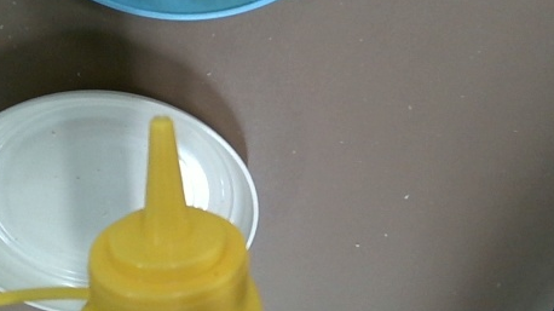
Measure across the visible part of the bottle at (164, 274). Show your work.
True size ≈ 3.6 cm
Opposite edges: (88, 274), (249, 274)
Size in pixels = 249 − 88 = 161 px
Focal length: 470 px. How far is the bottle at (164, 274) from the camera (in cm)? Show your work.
Depth = focal length × true size ÷ size in pixels = 470 × 3.6 ÷ 161 = 10.5 cm
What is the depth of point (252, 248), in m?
0.37
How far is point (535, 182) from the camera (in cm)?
36.1
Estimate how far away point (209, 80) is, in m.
0.28
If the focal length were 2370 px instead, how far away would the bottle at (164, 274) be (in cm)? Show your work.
Depth = focal length × true size ÷ size in pixels = 2370 × 3.6 ÷ 161 = 53.0 cm
